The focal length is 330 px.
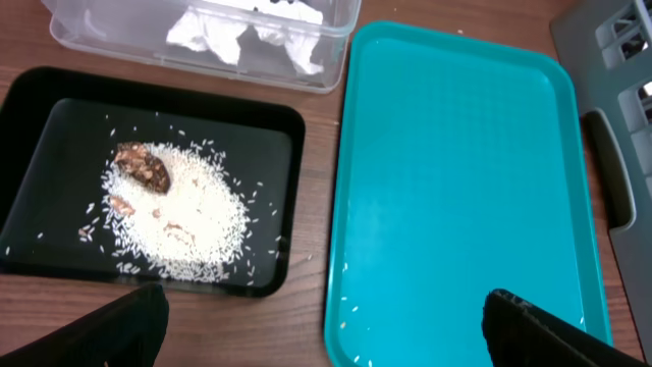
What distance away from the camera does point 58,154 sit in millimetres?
318

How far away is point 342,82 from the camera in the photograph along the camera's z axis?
399 millimetres

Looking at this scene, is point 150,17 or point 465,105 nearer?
point 150,17

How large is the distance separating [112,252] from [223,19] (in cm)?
23.6

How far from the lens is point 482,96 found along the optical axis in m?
0.426

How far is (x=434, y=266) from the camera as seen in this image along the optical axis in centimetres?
34.8

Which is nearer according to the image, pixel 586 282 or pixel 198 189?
pixel 198 189

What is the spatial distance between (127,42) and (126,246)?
0.223 metres

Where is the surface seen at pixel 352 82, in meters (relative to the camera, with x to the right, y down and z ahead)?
(0.031, -0.121, 0.393)

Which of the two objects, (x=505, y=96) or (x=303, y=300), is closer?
(x=303, y=300)

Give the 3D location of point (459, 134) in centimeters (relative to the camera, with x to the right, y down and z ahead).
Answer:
(16.2, -6.2, 40.3)

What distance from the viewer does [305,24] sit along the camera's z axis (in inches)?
11.26

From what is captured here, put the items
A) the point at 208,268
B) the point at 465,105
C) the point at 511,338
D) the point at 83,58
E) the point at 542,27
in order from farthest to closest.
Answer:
the point at 542,27 → the point at 465,105 → the point at 83,58 → the point at 208,268 → the point at 511,338

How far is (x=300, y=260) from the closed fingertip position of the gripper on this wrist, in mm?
239

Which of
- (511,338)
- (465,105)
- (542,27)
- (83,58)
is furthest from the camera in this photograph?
(542,27)

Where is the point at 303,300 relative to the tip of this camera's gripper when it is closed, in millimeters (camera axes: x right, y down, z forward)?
(-22, 78, 223)

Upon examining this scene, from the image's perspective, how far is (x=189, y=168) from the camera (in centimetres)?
33.0

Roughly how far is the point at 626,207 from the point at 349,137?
1.094 ft

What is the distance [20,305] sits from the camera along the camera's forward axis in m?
0.280

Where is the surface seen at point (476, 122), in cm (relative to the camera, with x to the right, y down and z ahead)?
(18.6, -7.7, 41.3)

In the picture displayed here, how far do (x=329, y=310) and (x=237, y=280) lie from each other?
9.1 centimetres

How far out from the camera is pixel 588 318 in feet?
1.157

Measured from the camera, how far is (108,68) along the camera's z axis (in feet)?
1.167

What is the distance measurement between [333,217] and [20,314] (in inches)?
11.14

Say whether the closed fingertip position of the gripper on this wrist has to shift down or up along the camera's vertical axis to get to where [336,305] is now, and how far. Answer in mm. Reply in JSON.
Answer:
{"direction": "down", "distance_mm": 83}

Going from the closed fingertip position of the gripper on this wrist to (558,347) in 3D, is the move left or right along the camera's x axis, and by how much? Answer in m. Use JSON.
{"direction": "right", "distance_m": 0.048}

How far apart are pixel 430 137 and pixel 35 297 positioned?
42.1cm
